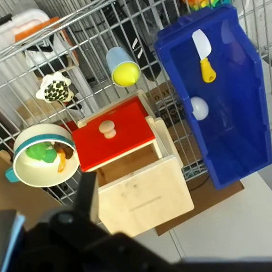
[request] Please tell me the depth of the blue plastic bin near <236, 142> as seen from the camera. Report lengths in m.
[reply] It's about 0.765 meters away.
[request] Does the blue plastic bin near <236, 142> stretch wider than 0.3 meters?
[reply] No.
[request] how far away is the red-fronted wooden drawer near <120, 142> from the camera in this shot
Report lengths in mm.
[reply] It's 493 millimeters away.
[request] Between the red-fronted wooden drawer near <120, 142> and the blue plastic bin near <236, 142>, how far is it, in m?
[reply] Best guess: 0.369 meters.
